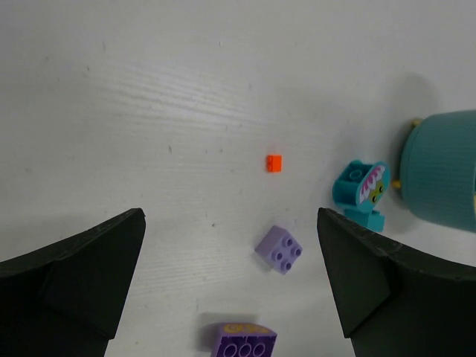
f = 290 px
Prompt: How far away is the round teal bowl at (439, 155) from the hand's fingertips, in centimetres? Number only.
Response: 28.7

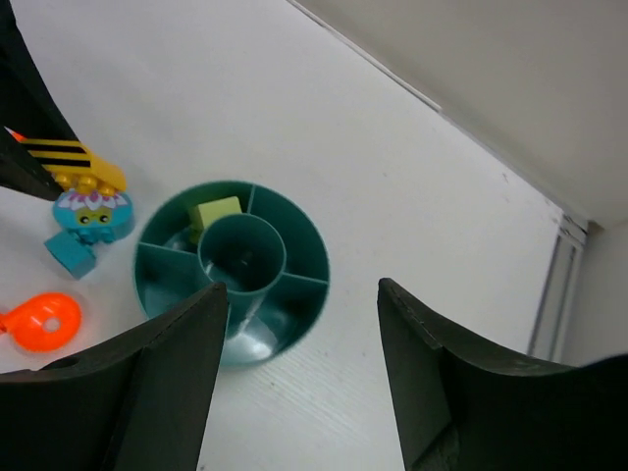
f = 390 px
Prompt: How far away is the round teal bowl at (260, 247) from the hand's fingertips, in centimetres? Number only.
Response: 17.7

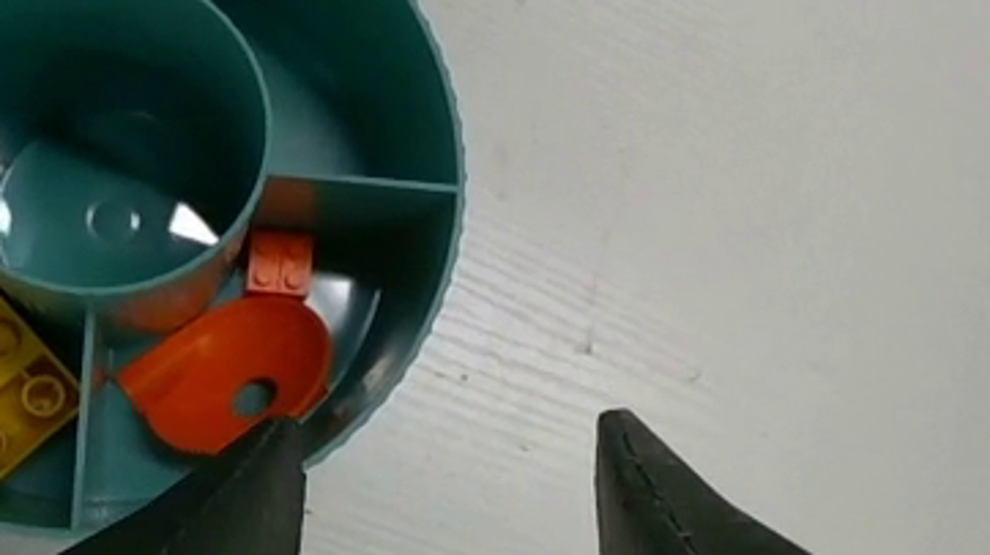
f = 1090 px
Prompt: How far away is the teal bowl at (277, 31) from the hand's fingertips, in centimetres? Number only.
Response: 17.4

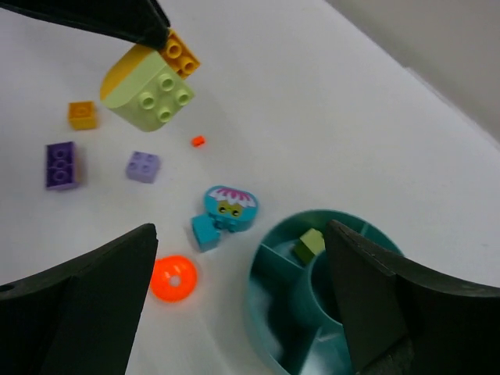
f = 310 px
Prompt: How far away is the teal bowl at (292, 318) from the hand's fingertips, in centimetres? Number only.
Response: 16.7

